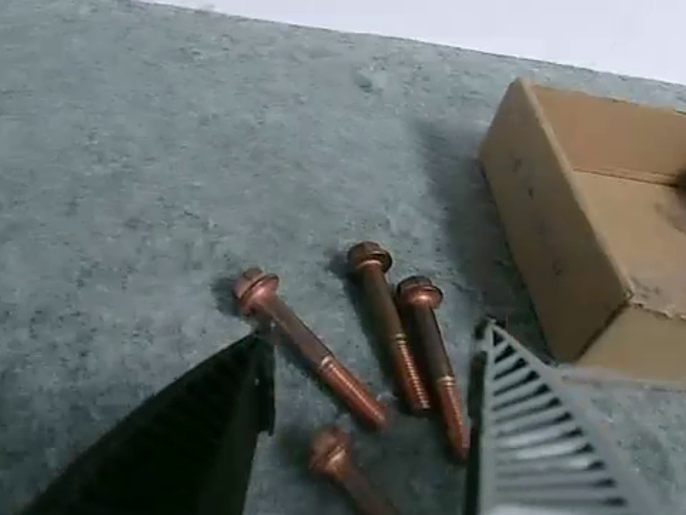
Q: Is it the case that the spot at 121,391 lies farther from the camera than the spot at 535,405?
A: yes
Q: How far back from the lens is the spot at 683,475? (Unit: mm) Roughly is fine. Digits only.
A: 249
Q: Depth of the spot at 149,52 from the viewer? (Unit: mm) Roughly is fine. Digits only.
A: 393
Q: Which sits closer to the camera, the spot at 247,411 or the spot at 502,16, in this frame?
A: spot at 247,411
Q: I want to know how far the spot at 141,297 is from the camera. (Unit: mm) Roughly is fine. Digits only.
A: 247
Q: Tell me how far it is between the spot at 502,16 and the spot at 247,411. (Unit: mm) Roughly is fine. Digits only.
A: 450
